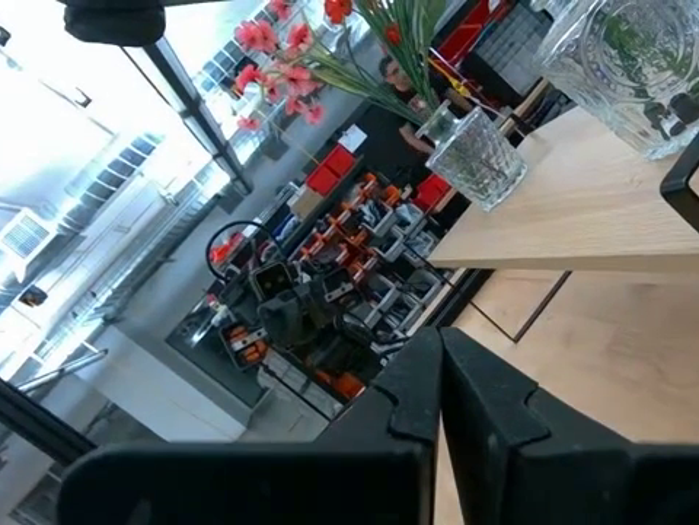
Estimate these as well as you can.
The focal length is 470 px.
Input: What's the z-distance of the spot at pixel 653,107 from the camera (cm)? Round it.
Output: About 23cm from the camera.
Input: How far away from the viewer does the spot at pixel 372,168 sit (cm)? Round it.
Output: Roughly 235cm from the viewpoint.
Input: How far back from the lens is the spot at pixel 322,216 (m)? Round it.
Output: The spot at pixel 322,216 sits about 2.35m away.
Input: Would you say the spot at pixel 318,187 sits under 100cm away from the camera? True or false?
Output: False.
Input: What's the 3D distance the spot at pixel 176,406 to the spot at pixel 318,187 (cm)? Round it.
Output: Close to 276cm.
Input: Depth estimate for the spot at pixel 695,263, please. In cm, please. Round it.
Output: 17cm.
